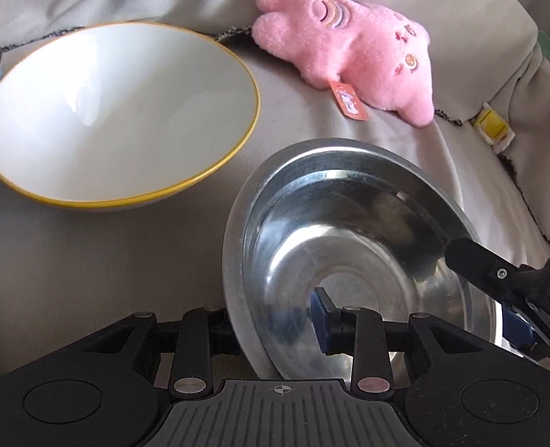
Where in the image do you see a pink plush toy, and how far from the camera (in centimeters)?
(347, 52), 28.6 centimeters

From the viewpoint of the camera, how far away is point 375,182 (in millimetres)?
176

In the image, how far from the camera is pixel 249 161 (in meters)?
0.218

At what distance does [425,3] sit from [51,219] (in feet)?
1.631

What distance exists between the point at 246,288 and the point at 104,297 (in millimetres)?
83

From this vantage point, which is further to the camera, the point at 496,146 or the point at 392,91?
the point at 496,146

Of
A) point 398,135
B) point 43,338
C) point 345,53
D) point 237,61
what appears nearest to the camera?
point 43,338

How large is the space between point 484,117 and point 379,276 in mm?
491

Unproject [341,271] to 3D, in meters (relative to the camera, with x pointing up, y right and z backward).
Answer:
(-0.028, 0.038, -0.177)

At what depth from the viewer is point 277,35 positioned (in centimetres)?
27.5

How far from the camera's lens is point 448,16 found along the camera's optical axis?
34.2 cm

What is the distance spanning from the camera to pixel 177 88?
18.1 centimetres

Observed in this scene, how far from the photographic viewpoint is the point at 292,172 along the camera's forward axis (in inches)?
5.76

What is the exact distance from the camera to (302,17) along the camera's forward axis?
0.878 ft

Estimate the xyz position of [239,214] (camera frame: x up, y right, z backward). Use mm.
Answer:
(3, -14, -121)

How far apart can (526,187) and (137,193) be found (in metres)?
0.573

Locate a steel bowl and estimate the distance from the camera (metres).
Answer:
(355,252), 0.185 metres

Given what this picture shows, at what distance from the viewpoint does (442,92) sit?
43.2cm

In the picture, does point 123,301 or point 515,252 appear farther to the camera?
point 515,252
